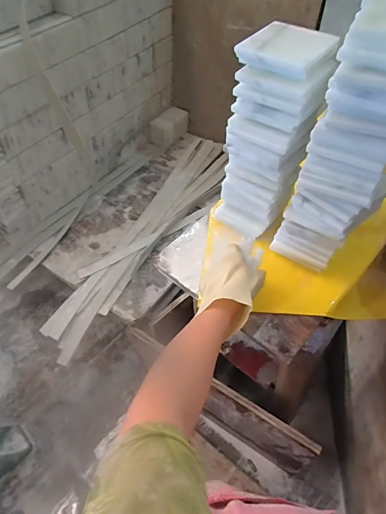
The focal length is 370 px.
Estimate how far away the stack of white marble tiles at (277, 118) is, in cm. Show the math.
Edges: (294, 25), (238, 232)
True span ≈ 34.7 cm
Span in pixels = √((294 − 238)² + (232 − 25)²) = 214 px
Depth = focal length × true span ÷ span in pixels = 370 × 34.7 ÷ 214 = 60.0 cm
